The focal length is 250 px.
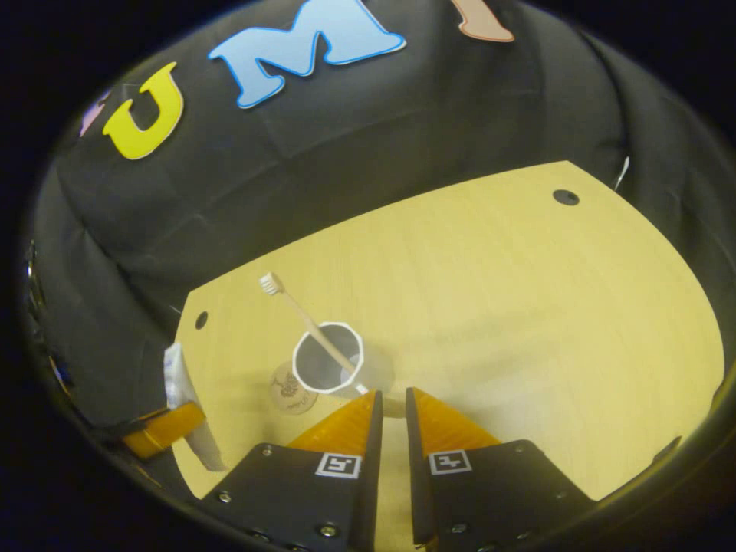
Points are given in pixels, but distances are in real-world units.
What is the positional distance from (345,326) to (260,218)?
46.2 cm

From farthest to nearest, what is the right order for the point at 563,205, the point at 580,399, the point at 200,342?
the point at 200,342, the point at 563,205, the point at 580,399

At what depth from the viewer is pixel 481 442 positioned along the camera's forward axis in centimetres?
7.5

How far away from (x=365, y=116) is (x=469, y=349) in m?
0.470

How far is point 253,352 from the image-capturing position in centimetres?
36.7

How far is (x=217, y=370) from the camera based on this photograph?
1.213 feet

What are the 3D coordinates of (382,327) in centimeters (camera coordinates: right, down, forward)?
(2.0, 7.6, 32.5)

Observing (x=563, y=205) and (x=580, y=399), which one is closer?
(x=580, y=399)

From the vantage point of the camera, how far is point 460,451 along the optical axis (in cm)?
6.6

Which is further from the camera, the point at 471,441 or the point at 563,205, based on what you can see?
the point at 563,205

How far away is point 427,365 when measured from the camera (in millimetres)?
265

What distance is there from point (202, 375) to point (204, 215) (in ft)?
1.407

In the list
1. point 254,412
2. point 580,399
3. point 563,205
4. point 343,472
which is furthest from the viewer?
point 563,205

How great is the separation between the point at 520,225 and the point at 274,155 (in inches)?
19.04

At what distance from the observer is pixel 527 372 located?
210 millimetres

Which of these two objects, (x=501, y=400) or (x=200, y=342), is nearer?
(x=501, y=400)

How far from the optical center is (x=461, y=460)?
60mm

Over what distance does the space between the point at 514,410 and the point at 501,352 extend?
77 mm

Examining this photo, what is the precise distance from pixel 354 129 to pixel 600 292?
0.504m

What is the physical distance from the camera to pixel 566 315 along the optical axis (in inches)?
9.00

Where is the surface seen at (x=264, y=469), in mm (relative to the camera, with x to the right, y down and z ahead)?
(-38, 73, 55)

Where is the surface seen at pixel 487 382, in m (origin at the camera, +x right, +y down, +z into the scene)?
(0.125, 0.125, 0.222)

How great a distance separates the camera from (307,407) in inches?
10.88
